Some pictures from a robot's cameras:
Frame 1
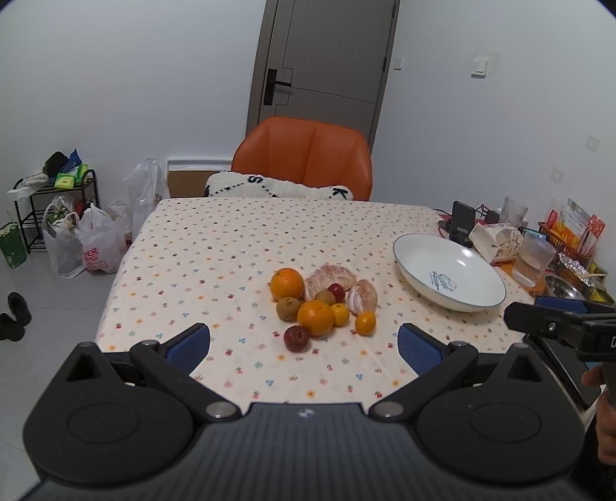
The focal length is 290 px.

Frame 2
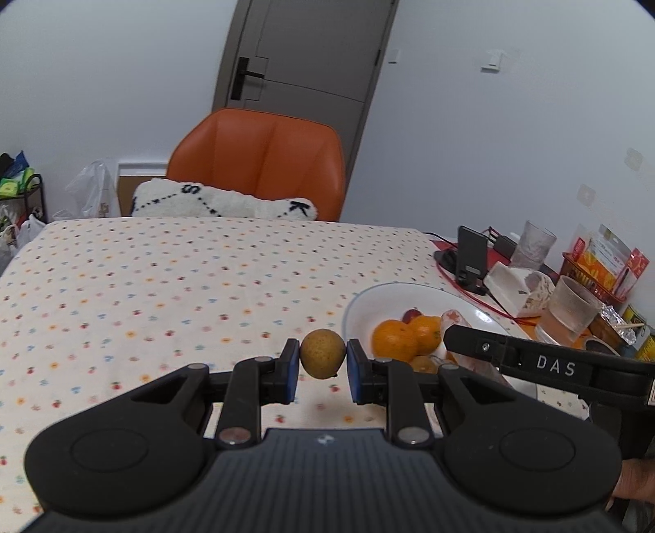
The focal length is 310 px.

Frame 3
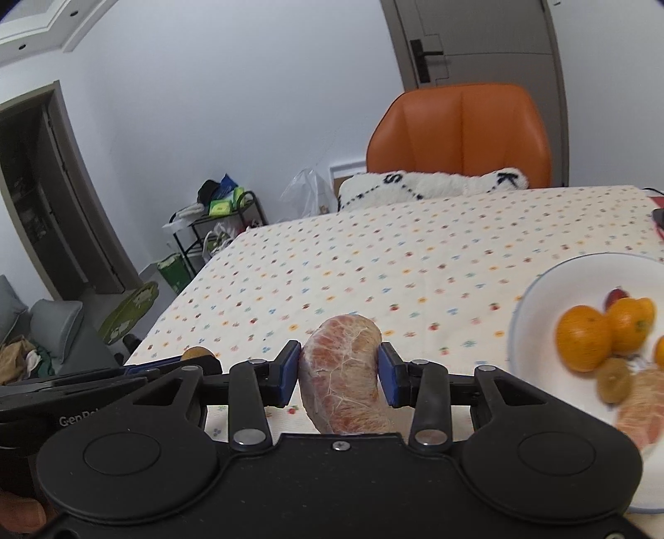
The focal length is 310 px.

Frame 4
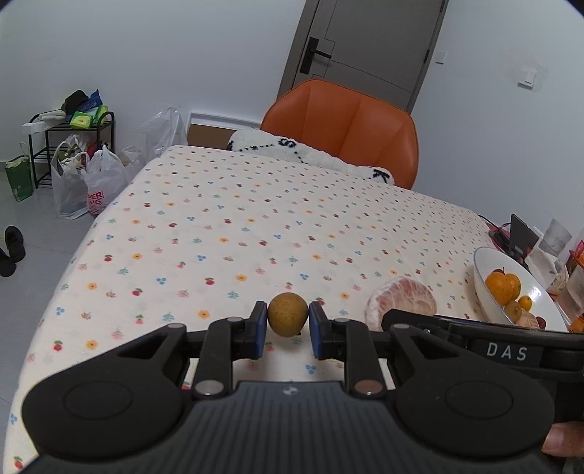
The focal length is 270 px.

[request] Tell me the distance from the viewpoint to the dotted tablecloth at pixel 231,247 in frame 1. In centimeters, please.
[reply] The dotted tablecloth at pixel 231,247 in frame 1 is at a depth of 44.1 centimetres.
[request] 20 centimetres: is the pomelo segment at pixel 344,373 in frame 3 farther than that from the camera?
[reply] No.
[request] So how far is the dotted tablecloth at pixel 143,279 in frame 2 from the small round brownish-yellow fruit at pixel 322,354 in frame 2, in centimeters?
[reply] The distance from the dotted tablecloth at pixel 143,279 in frame 2 to the small round brownish-yellow fruit at pixel 322,354 in frame 2 is 25.5 centimetres.
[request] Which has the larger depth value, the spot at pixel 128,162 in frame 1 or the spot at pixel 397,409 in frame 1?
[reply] Comparing how far the spot at pixel 128,162 in frame 1 and the spot at pixel 397,409 in frame 1 are from the camera, the farther is the spot at pixel 128,162 in frame 1.
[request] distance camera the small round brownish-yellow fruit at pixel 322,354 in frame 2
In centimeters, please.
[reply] The range from the camera to the small round brownish-yellow fruit at pixel 322,354 in frame 2 is 14.4 centimetres.
